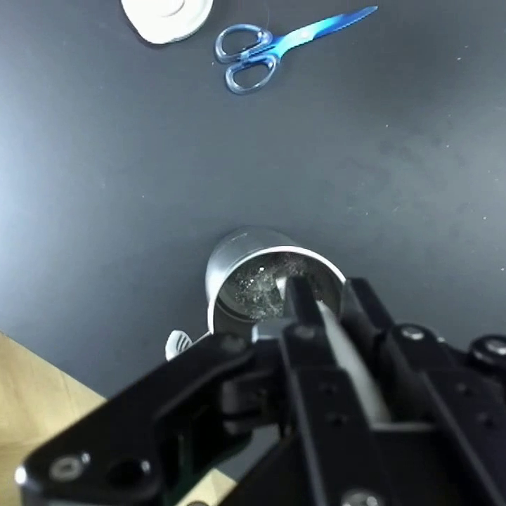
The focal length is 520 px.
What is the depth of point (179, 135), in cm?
50.8
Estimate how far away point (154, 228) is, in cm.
51.7
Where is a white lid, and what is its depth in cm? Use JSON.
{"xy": [154, 23], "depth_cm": 48.6}
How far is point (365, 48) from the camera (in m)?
0.505
